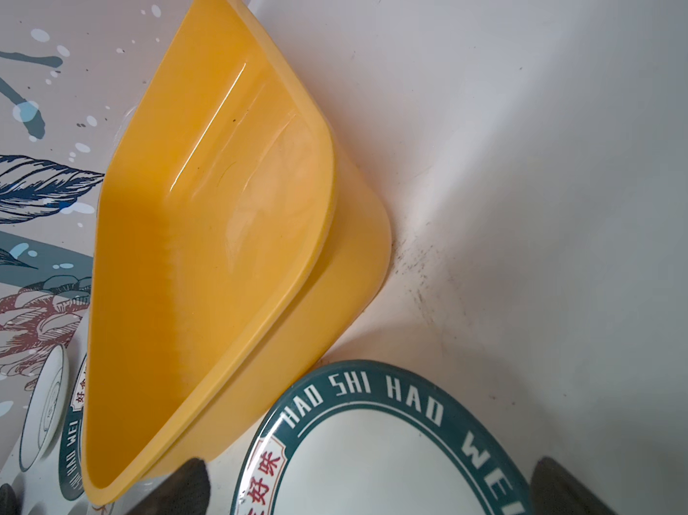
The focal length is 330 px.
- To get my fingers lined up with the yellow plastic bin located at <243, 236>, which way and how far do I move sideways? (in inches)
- left by 4 in
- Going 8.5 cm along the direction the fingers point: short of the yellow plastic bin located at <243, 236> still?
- yes
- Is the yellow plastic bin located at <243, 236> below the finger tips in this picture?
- no
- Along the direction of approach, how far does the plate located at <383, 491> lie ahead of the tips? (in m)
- 0.04 m
